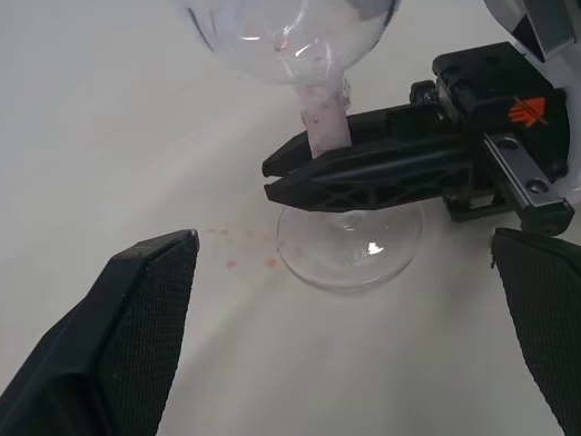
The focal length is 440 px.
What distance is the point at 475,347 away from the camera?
0.524ft

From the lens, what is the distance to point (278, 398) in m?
0.16

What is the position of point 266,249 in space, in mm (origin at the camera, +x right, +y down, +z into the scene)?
(-11, 15, 206)

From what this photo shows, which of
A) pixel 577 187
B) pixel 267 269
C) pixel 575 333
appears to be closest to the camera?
pixel 575 333

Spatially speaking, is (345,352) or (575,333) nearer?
(575,333)

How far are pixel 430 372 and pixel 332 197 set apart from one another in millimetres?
73

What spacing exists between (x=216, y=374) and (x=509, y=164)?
128 mm

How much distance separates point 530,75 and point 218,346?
0.15 m

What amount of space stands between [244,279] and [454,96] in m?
0.12

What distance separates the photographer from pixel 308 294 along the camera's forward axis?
188 millimetres

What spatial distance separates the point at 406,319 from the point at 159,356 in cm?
12.0

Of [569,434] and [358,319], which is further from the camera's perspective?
[358,319]

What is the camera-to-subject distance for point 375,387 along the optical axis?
0.16 meters

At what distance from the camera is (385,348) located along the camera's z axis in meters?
0.17

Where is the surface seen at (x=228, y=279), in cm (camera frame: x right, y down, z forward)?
(-2.7, 2.8, 19.7)

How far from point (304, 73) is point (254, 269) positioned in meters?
0.10

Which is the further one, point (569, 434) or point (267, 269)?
point (267, 269)

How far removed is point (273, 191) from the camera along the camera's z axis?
158mm

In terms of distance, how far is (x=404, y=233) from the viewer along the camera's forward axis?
201mm

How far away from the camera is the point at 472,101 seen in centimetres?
14.0

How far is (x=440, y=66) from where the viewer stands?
163 mm

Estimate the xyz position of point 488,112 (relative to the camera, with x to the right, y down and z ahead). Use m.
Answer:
(0.064, -0.034, 0.138)

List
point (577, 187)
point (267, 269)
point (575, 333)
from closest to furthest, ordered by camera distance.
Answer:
point (575, 333)
point (577, 187)
point (267, 269)
